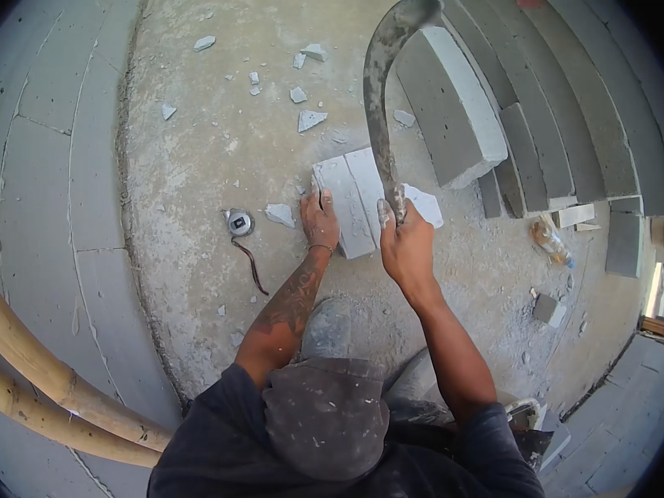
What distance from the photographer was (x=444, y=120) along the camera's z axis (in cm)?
44.1

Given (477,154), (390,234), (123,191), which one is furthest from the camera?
(123,191)

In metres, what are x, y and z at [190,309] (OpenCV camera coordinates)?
(-0.348, 0.149, 0.547)

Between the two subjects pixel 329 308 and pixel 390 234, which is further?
pixel 329 308

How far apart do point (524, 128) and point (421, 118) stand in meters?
0.252

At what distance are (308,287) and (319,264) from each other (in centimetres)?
5.0

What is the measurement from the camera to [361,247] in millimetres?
488

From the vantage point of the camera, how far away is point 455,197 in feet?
1.834

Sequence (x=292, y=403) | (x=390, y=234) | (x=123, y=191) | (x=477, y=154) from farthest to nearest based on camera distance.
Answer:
1. (x=123, y=191)
2. (x=477, y=154)
3. (x=390, y=234)
4. (x=292, y=403)

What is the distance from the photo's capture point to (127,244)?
514 mm

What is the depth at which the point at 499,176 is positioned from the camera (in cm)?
47.8

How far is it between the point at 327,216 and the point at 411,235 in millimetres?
203

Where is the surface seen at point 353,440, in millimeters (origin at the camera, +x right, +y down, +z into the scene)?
(18, 140, 148)

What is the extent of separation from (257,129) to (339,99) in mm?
210

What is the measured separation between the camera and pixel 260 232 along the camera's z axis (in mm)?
552

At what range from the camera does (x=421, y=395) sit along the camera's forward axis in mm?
487

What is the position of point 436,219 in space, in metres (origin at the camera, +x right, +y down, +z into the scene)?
(0.213, -0.061, 0.488)

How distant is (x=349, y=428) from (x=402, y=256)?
205 millimetres

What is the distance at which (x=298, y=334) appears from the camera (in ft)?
1.207

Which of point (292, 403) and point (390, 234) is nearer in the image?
point (292, 403)

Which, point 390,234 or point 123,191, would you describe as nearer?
point 390,234

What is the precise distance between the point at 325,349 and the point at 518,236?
0.590 metres

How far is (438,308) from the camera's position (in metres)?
0.296
